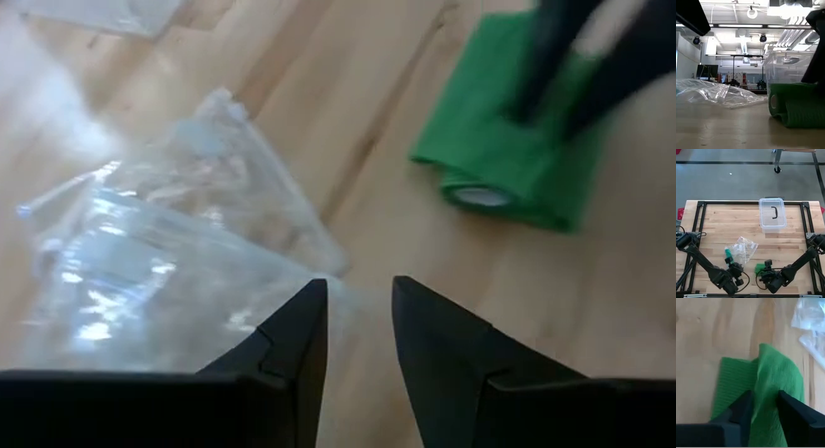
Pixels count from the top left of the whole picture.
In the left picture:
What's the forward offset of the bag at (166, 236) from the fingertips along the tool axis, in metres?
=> Around 0.142 m to go.
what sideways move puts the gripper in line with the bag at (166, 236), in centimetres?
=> Best guess: 10.6 cm left.
